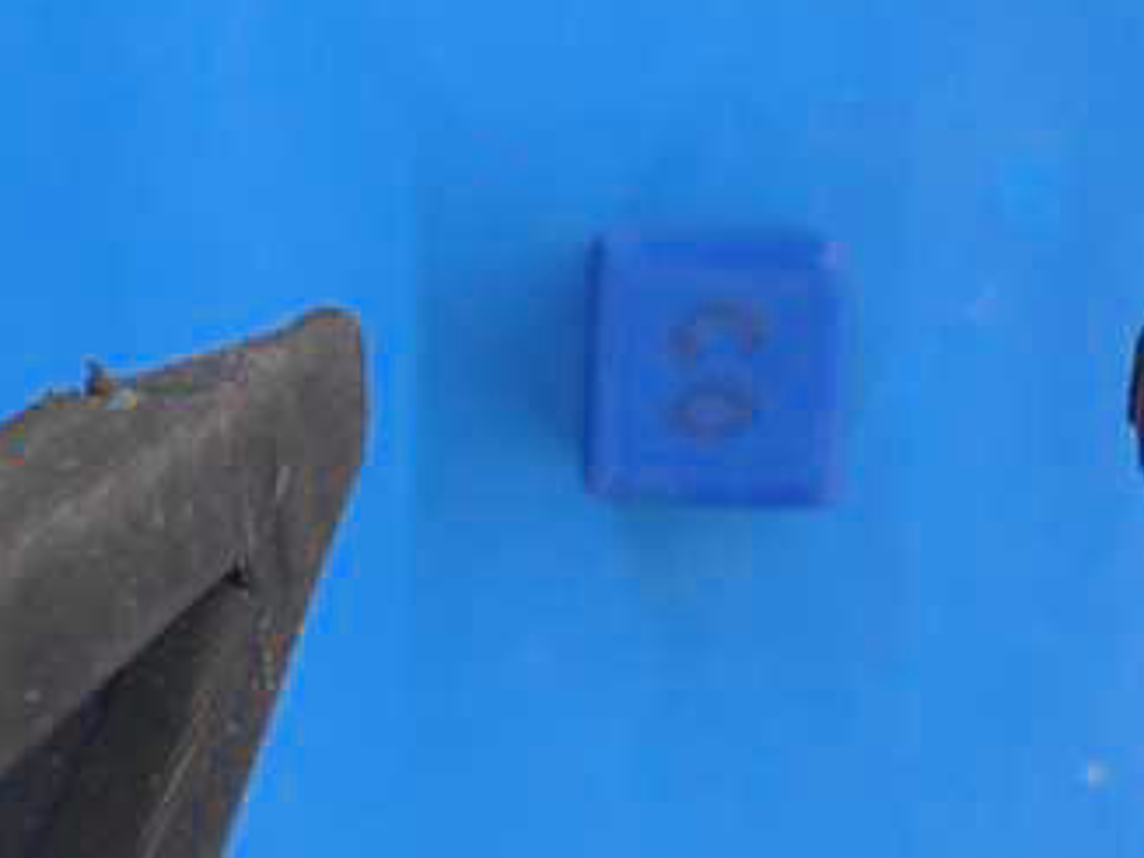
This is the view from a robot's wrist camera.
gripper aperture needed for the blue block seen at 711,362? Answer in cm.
About 3.6 cm, judging by the image.
